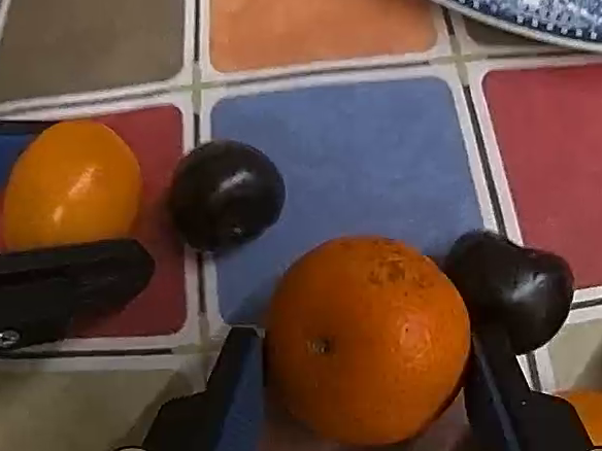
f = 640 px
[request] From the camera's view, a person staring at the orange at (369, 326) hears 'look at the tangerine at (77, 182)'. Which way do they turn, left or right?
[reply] left
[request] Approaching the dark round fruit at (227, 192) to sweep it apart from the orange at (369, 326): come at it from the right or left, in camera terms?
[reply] right
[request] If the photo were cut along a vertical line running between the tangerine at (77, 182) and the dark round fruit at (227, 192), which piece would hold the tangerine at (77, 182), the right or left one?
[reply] left
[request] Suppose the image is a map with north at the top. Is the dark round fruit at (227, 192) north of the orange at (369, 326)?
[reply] yes
